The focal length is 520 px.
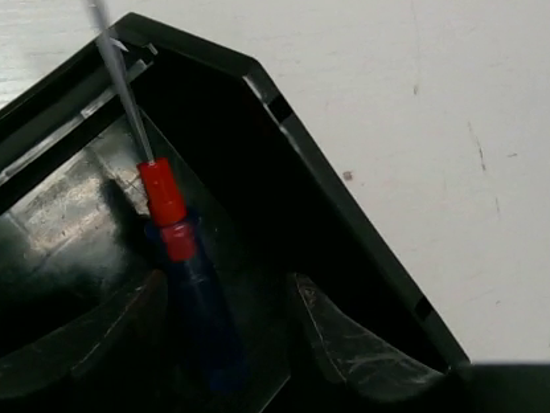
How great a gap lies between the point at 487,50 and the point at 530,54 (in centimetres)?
4.8

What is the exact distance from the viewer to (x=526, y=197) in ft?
1.198

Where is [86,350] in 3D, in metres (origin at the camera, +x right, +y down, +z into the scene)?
(-0.032, 0.024, 0.085)

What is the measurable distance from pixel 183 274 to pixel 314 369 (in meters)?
0.096

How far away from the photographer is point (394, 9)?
303mm

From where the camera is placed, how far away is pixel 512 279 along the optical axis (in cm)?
35.5

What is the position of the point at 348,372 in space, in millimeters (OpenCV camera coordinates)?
(11, 25, 78)

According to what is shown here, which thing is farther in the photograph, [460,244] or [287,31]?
[460,244]

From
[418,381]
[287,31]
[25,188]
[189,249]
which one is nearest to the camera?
[418,381]

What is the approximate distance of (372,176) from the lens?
29.1cm

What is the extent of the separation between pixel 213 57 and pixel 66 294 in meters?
0.110

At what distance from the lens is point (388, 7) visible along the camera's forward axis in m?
0.300

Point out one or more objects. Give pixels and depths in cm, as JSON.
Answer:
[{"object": "red-blue screwdriver", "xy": [184, 250], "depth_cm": 16.9}]

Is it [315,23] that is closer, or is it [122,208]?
[122,208]

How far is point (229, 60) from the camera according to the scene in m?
0.164

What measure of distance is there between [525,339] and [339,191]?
0.258 meters

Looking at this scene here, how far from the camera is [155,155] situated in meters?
0.220

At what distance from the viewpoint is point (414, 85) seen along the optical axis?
0.310m
